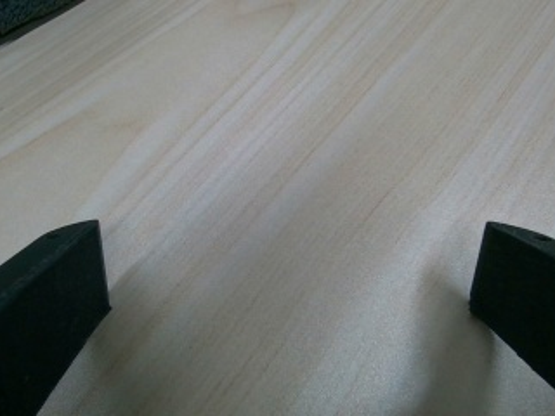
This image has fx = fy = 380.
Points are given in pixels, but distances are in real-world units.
Input: Can you measure the spot at column 441, row 345 to the spot at column 73, row 347? Answer in a sentence.
Output: The 3D distance between the spot at column 441, row 345 and the spot at column 73, row 347 comes to 83mm.
Input: Can you measure the spot at column 441, row 103 to the spot at column 489, row 212? Answer in a sentence.
Output: The 3D distance between the spot at column 441, row 103 and the spot at column 489, row 212 comes to 42mm.
Input: Can you measure the spot at column 472, row 323 to the spot at column 158, row 47? Answer in a sentence.
Output: The 3D distance between the spot at column 472, row 323 and the spot at column 158, row 47 comes to 135mm.
